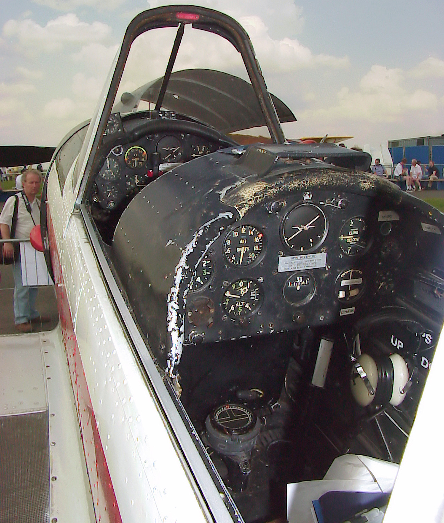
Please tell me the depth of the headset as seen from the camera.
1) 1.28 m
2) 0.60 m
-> 1)
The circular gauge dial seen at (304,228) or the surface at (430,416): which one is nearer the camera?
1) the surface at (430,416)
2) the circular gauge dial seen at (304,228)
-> 1)
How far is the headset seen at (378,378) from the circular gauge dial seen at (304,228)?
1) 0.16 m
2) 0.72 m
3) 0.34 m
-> 3)
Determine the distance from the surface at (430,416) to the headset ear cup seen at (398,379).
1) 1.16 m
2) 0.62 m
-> 2)
